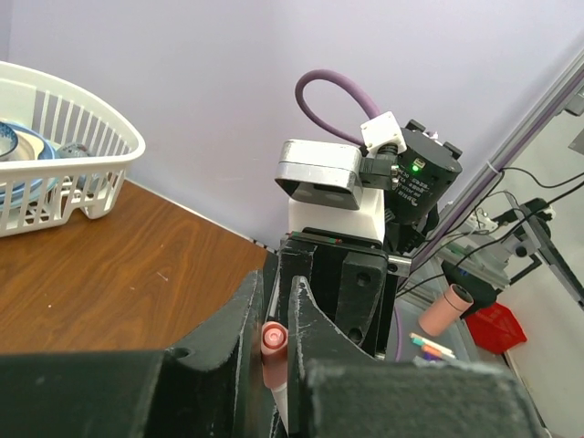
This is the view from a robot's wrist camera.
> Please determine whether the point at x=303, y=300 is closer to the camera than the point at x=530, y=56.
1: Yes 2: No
1
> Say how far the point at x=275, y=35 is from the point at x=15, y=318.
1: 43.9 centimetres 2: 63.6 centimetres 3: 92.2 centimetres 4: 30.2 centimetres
2
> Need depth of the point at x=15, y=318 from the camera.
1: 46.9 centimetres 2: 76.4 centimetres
1
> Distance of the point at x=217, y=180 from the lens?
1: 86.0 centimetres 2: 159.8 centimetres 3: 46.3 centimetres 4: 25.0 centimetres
1
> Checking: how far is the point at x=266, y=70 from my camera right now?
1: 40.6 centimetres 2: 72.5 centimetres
2
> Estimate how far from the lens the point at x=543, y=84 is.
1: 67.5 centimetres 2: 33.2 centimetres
1
